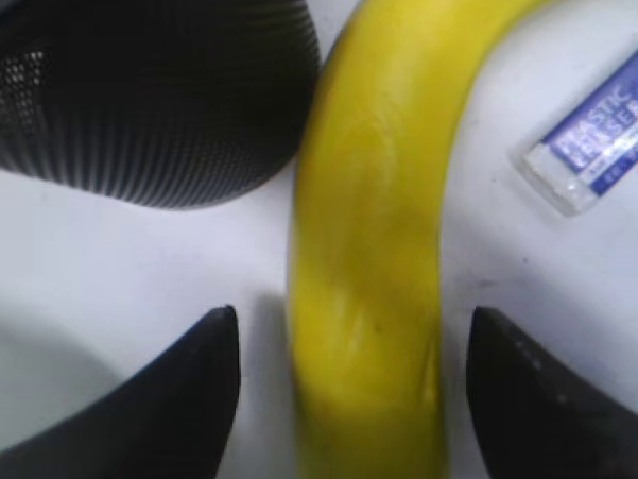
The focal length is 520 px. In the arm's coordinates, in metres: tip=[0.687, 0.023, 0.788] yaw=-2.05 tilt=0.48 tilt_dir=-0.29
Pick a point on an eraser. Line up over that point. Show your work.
Eraser: at (604, 125)
Going straight down, the gripper lands at: (351, 359)
Error right in the picture ~ 0.062 m
Error up in the picture ~ 0.057 m
Picture right, in the arm's axes = (cos(yaw), sin(yaw)) = (cos(-2.05), sin(-2.05)) = (-0.461, -0.887)
Picture up, in the arm's axes = (-sin(yaw), cos(yaw)) = (0.887, -0.461)
Move = error right * picture right + error up * picture up = 0.062 * (-0.461, -0.887) + 0.057 * (0.887, -0.461) = (0.022, -0.081) m
New position = tip + move = (0.687, 0.023) + (0.022, -0.081) = (0.709, -0.058) m
Distance to move = sqrt(0.022**2 + (-0.081)**2) = 0.084 m
Lined up before the move (within 0.02 m)? 0.084 >= 0.02, so no
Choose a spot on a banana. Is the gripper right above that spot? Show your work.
Banana: at (372, 236)
Going straight down, the gripper lands at: (351, 359)
Error right in the picture ~ 0.005 m
Error up in the picture ~ 0.027 m
Picture right, in the arm's axes = (cos(yaw), sin(yaw)) = (cos(-2.05), sin(-2.05)) = (-0.461, -0.887)
Picture up, in the arm's axes = (-sin(yaw), cos(yaw)) = (0.887, -0.461)
Move = error right * picture right + error up * picture up = 0.005 * (-0.461, -0.887) + 0.027 * (0.887, -0.461) = (0.022, -0.017) m
New position = tip + move = (0.687, 0.023) + (0.022, -0.017) = (0.709, 0.006) m
Distance to move = sqrt(0.022**2 + (-0.017)**2) = 0.028 m
Lined up (within 0.02 m)? 0.028 >= 0.02, so no
